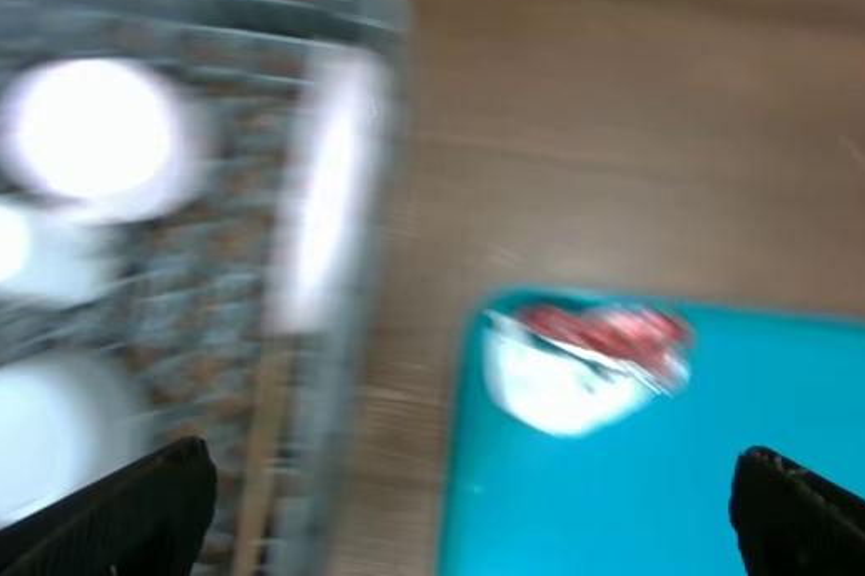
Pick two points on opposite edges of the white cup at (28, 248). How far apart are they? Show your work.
Real span ≈ 6.4 cm
Opposite edges: (21, 301), (34, 207)
Span in pixels = √((34 − 21)² + (301 − 207)²) = 95 px
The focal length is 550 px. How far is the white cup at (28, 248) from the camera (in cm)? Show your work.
Distance from the camera = focal length × real span ÷ span in pixels = 550 × 6.4 ÷ 95 = 37.1 cm
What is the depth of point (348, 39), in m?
0.44
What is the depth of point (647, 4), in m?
0.49
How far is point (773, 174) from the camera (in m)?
0.47
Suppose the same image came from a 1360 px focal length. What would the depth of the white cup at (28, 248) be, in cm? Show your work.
Distance from the camera = focal length × real span ÷ span in pixels = 1360 × 6.4 ÷ 95 = 91.6 cm
